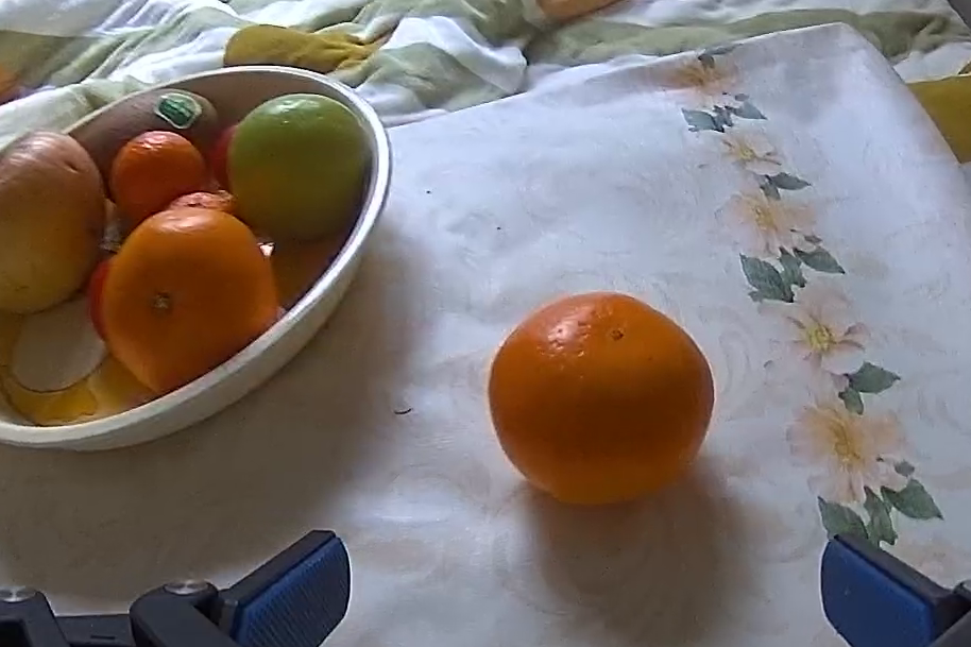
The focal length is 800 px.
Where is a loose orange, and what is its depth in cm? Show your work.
Pixel: (599, 397)
Edges: (491, 420), (712, 376)
Size in pixels = √((712 - 491)² + (420 - 376)²) = 225 px
Real size ≈ 5.7 cm
Distance from the camera = focal length · real size / size in pixels = 800 · 5.7 / 225 = 20.3 cm
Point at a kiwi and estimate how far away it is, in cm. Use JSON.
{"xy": [162, 116], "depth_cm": 27.7}
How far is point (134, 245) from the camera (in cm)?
20.8
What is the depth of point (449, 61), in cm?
60.7
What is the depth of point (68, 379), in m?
0.240
